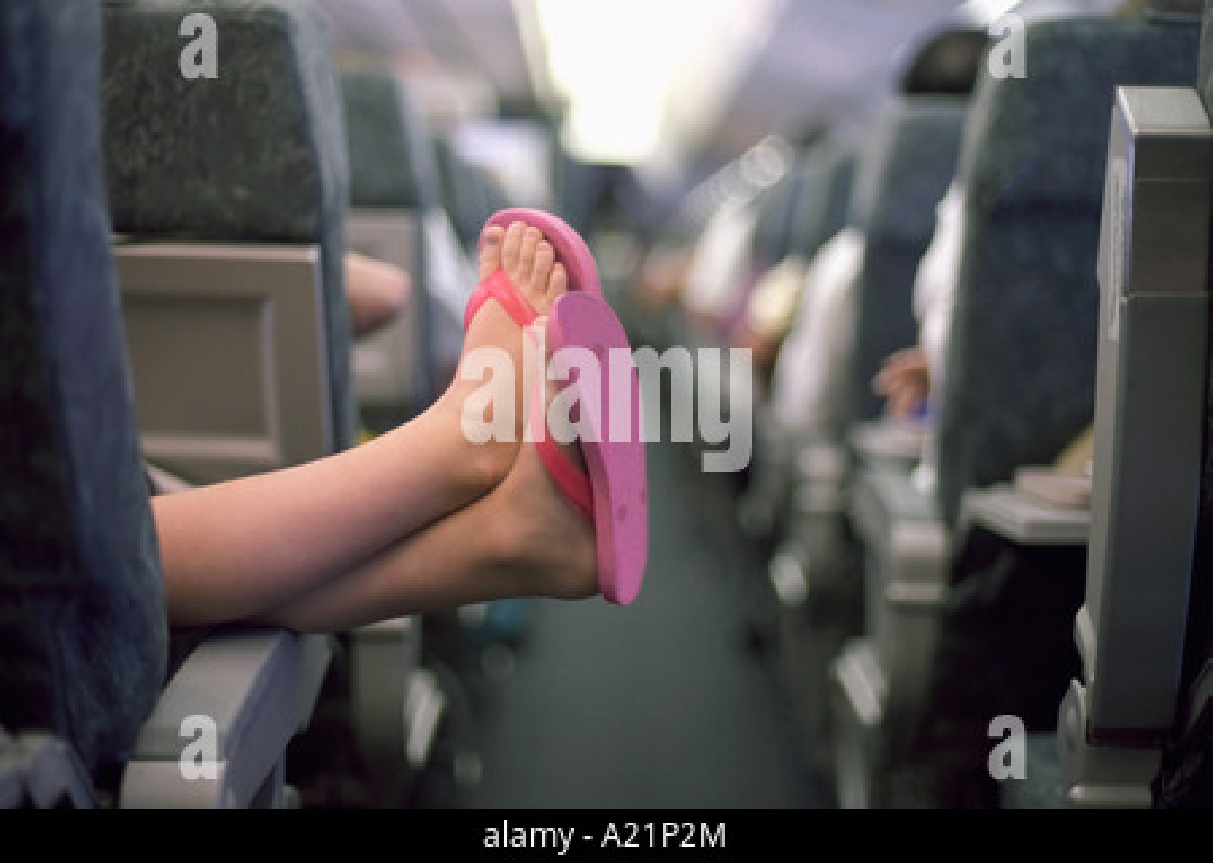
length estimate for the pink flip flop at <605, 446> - 22 centimeters
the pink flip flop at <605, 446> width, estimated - 7 centimeters
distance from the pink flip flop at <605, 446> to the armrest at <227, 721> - 31 centimeters
